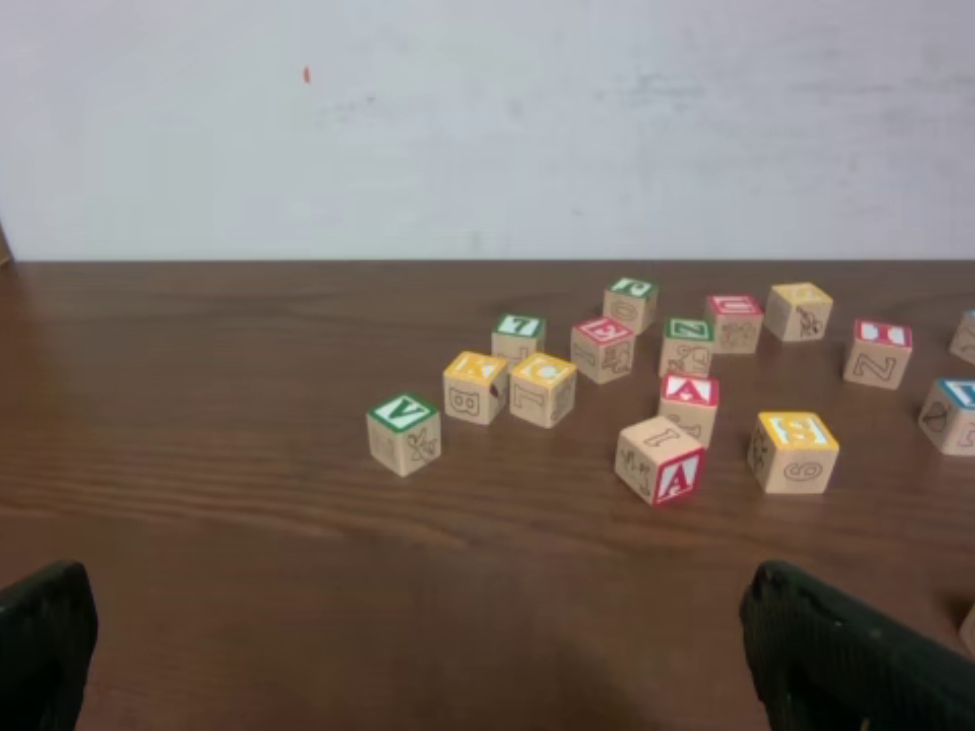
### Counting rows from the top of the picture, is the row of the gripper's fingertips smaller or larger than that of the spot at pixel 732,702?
The row number is smaller for the gripper's fingertips.

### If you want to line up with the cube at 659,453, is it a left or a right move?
right

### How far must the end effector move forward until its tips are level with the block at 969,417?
The block at 969,417: 22.2 centimeters.

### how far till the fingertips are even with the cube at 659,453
Roughly 20.0 centimeters.

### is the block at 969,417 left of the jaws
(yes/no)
no

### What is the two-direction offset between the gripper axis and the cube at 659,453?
Go 12.0 centimeters right and 10.8 centimeters down.

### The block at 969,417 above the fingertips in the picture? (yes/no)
Yes.

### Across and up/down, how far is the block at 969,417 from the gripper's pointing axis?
Move 28.8 centimeters right and 10.0 centimeters down.

